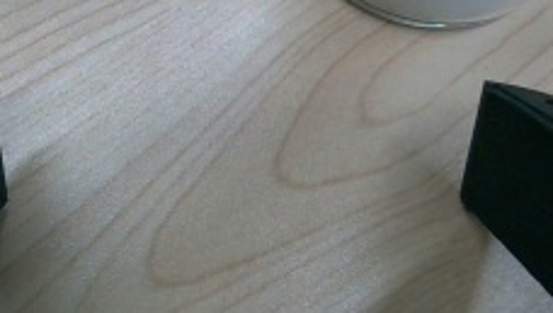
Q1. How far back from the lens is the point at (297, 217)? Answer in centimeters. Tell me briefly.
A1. About 11.3 centimetres from the camera.

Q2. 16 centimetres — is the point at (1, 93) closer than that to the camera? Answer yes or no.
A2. yes

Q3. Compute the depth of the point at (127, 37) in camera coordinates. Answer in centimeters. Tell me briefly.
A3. Close to 12.0 centimetres.

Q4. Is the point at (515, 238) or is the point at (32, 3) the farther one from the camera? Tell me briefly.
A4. The point at (32, 3) is more distant.

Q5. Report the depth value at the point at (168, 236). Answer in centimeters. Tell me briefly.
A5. I'd estimate 10.7 centimetres.

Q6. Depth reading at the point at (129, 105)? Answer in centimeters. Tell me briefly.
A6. 11.5 centimetres, roughly.

